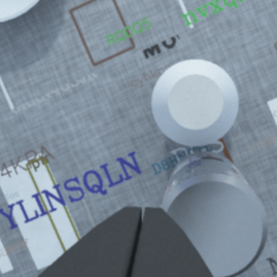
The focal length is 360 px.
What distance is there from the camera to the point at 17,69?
0.35 meters

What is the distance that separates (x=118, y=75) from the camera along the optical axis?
33.6 centimetres

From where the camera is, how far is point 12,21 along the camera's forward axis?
347mm

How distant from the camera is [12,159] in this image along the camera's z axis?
358mm

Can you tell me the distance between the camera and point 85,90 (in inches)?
13.47

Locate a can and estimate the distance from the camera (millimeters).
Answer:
(217, 212), 212 millimeters

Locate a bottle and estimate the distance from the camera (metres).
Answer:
(195, 102), 0.194 metres

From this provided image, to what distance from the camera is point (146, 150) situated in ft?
1.11
